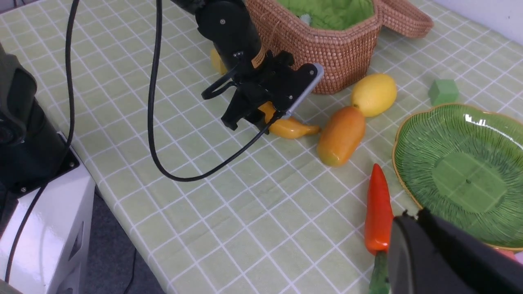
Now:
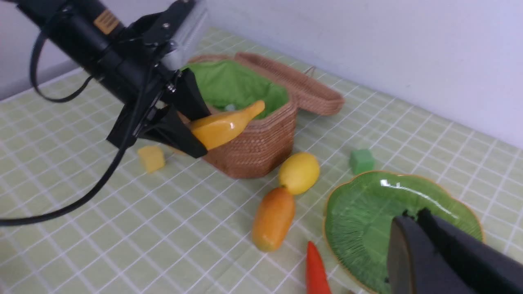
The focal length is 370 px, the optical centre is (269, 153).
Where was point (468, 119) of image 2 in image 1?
out of view
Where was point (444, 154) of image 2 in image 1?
out of view
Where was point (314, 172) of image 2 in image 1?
[391, 96]
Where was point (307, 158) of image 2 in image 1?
[385, 80]
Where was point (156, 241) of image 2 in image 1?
[224, 138]
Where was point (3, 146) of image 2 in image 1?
[83, 28]
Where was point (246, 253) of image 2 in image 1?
[310, 164]
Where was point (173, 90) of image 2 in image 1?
moved
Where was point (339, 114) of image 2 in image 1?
[425, 40]
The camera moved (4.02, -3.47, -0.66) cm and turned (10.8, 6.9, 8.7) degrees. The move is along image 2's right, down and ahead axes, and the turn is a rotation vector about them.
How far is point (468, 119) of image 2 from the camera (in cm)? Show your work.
Same point in image 1: out of view, so can't triangulate
Estimated depth ~ 79.0 cm
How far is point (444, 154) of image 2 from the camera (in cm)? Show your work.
Same point in image 1: out of view, so can't triangulate
Estimated depth ~ 77.1 cm
